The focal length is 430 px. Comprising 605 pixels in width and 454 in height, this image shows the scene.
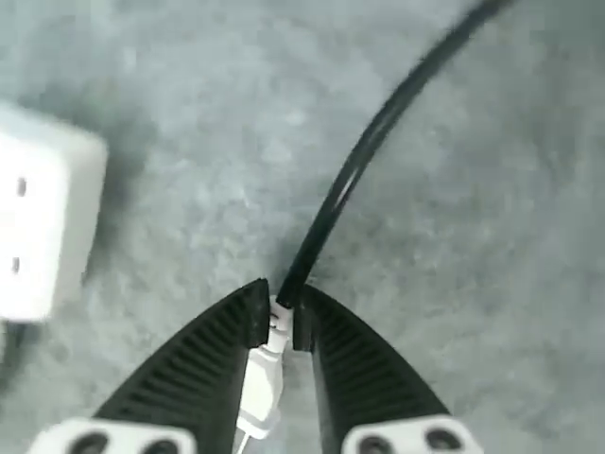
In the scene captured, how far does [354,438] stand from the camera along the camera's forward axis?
76mm

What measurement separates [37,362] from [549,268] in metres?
0.170

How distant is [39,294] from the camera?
114 mm

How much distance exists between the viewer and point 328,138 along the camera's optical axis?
117 mm

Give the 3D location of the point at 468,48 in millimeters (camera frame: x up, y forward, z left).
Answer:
(44, 110, -43)

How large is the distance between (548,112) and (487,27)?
0.028 meters

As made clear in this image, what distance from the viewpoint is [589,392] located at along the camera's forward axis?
14.9 centimetres

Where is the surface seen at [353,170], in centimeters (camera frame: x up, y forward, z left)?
(1.4, 11.9, -1.5)

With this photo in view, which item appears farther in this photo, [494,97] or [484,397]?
[484,397]

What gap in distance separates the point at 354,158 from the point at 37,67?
87mm

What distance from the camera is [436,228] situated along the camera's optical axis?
0.419 feet

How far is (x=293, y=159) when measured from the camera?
119 mm

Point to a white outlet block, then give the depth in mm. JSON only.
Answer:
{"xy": [38, 227], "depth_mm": 106}

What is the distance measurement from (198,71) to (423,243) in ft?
0.263

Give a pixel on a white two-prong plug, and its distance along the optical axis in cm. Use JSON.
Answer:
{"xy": [267, 364], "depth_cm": 12.8}

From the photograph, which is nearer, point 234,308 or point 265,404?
point 234,308

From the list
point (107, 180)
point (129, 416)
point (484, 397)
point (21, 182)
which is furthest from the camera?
point (484, 397)

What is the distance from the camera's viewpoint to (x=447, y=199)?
0.125m

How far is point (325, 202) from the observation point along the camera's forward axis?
123 millimetres
